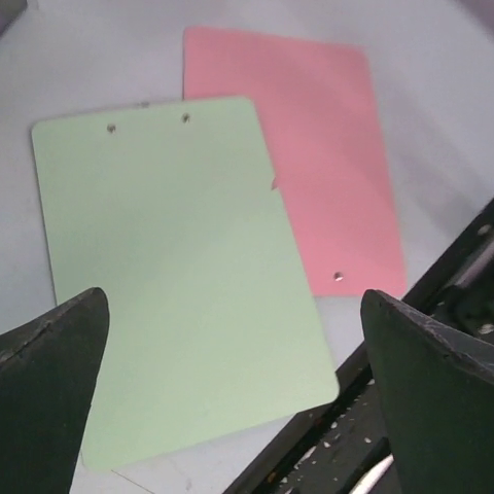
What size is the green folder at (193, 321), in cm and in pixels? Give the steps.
Real size ~ 31.2 cm
Edge pixels: (157, 106), (213, 438)
Size in the image = sqrt((213 - 157)**2 + (438 - 106)**2) = 337 px
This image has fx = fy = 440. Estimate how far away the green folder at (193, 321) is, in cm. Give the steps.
Depth = focal length * real size / size in the image = 440 * 31.2 / 337 = 40.7 cm
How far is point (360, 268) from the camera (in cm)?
43.2
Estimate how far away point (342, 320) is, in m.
0.418
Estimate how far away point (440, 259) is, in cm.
46.8
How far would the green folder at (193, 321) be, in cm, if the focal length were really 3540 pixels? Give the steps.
Depth = focal length * real size / size in the image = 3540 * 31.2 / 337 = 327.7 cm
